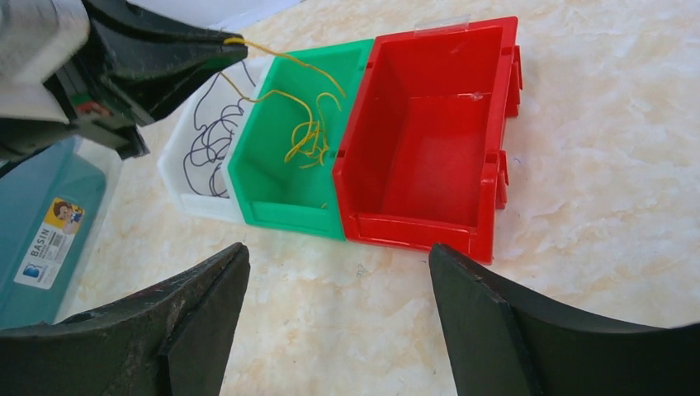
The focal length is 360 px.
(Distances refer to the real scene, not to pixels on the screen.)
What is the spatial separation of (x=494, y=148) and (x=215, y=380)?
20.1 centimetres

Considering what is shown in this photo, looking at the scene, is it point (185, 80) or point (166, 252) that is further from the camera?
point (166, 252)

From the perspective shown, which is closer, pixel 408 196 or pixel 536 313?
pixel 536 313

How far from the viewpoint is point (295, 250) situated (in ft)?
1.20

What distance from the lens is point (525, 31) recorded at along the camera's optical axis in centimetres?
35.0

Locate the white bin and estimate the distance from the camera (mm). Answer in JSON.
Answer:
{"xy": [186, 185], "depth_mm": 421}

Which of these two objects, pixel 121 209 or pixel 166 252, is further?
pixel 121 209

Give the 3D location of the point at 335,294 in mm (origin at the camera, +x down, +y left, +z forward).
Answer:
(86, 13, 327)

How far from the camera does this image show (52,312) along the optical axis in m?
0.51

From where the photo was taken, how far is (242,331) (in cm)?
35.7

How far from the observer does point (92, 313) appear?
0.08 m

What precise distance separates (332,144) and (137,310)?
230 mm

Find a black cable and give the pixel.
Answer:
(210, 136)

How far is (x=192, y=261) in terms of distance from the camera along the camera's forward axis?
0.43 m

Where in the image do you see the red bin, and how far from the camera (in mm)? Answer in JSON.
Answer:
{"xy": [429, 157], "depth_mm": 337}

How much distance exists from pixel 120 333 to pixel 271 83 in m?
0.34

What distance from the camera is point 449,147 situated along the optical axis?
0.33 metres

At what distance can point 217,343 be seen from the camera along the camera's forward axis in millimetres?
112

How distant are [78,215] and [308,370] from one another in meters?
0.47

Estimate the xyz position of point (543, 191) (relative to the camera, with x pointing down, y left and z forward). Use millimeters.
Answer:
(-7, -153, 281)
